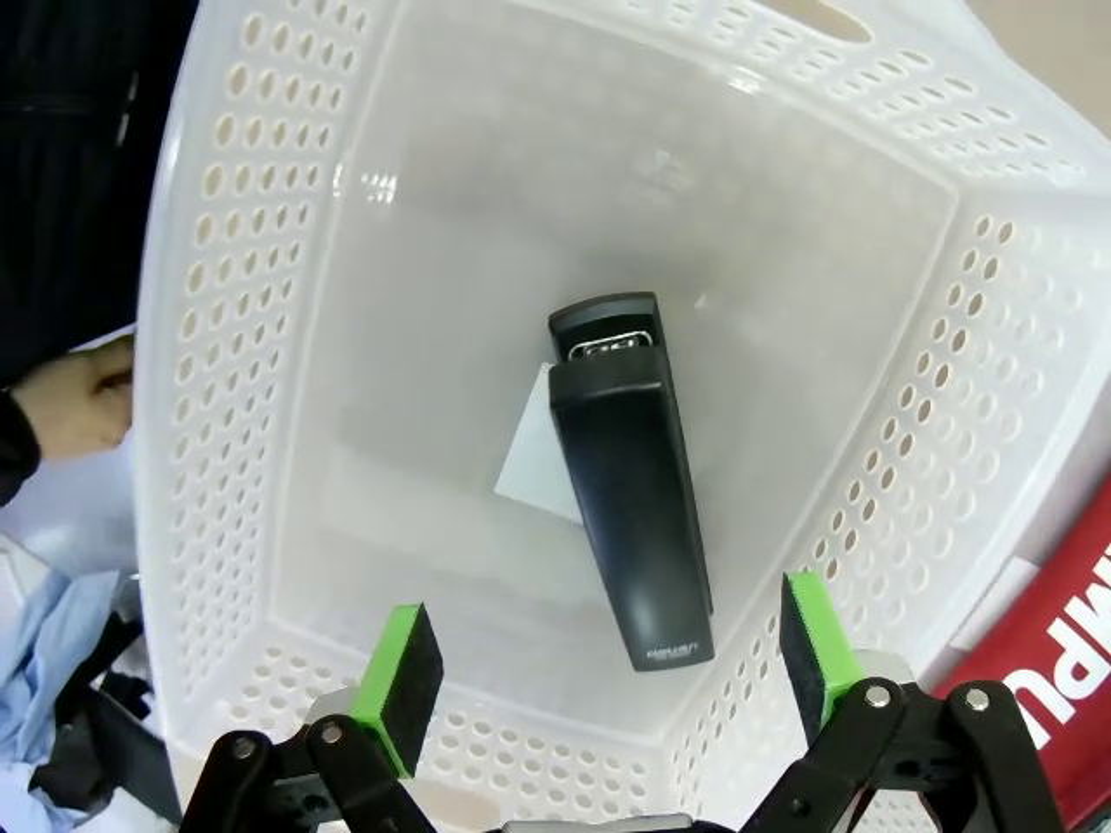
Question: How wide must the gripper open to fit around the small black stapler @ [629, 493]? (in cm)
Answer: It measures about 2.9 centimeters.

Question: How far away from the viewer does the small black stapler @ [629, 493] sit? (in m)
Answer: 0.156 meters, roughly.

